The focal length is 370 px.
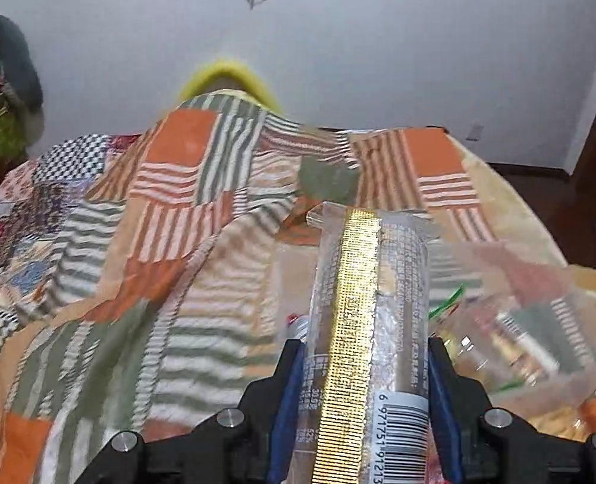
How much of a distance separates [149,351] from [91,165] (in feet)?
2.410

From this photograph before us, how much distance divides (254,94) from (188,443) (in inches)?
61.47

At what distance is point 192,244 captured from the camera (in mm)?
522

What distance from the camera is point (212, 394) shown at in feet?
0.898

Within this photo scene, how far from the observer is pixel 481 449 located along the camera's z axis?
0.202 ft

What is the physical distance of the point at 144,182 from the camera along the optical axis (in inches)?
23.02

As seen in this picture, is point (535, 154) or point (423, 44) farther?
point (535, 154)

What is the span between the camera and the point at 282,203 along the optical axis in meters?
0.513

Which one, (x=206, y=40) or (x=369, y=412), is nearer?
(x=369, y=412)

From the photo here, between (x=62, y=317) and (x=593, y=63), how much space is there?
256.2 centimetres

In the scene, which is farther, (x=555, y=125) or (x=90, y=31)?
(x=555, y=125)

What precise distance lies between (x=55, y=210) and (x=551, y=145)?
2.472 metres

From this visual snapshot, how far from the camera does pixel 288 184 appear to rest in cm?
55.4

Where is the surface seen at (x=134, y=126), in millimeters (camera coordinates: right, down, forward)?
(-743, -503, 1455)

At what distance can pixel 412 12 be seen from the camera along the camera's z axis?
1.307 m

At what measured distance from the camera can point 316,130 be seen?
0.832m

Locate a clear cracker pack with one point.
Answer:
[366,347]

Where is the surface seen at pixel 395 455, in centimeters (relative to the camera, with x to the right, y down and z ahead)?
(2.3, 5.4, 7.9)
